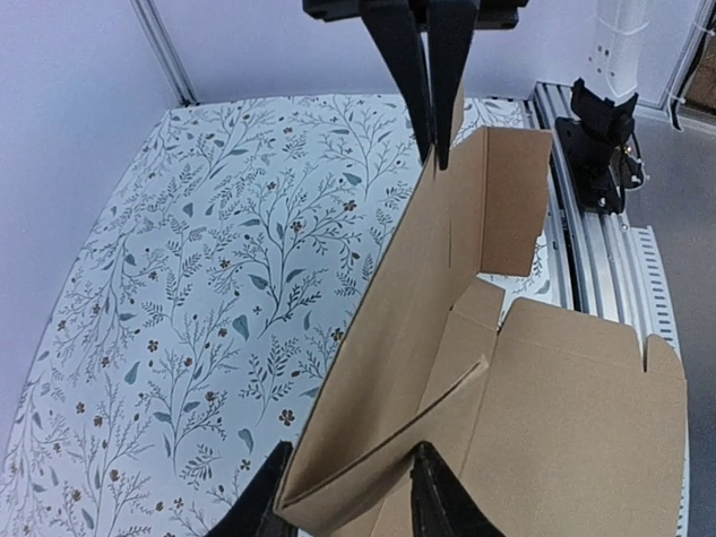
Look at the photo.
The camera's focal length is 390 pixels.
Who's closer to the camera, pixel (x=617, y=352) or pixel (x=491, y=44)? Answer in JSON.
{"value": "pixel (x=617, y=352)"}
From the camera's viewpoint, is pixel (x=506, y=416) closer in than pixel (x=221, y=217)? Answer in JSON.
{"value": true}
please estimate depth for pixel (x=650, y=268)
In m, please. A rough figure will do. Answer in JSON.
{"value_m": 0.40}
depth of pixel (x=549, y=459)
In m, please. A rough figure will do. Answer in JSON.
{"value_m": 0.30}
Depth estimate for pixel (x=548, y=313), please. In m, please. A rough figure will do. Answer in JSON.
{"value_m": 0.39}
